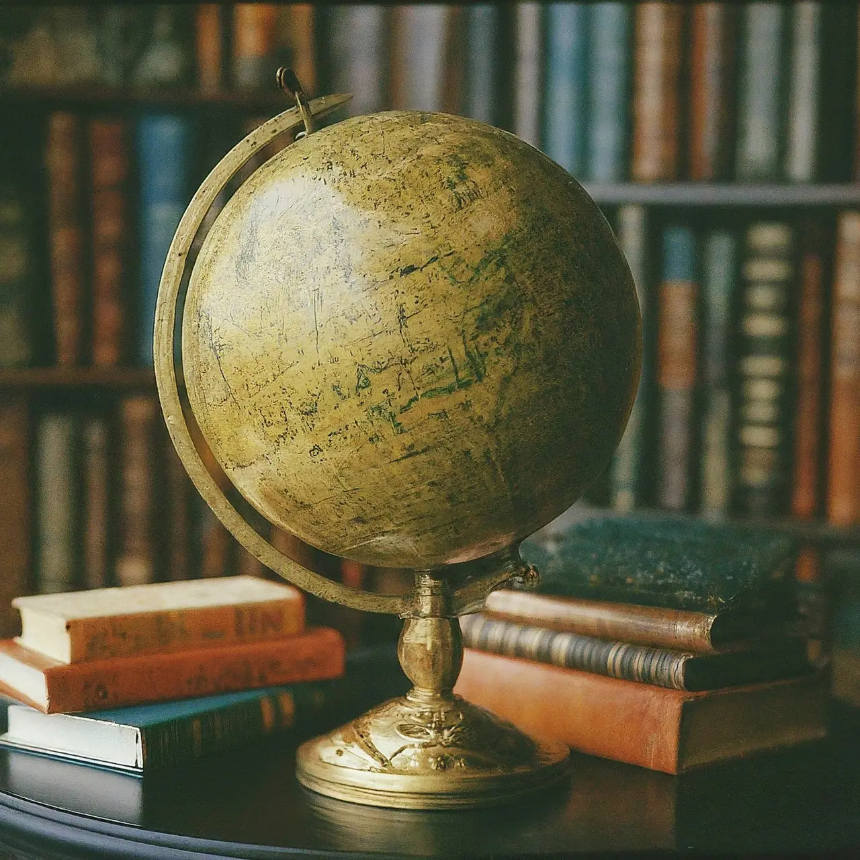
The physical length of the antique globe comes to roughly 369 millimetres.
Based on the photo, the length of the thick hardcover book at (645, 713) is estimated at 226 millimetres.
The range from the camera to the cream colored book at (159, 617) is 1174 millimetres.
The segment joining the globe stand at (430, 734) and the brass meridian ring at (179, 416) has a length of 229 millimetres.
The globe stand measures 149 millimetres across.
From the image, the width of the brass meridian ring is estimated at 219 millimetres.
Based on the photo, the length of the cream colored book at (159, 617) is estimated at 175 millimetres.
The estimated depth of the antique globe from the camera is 992 millimetres.
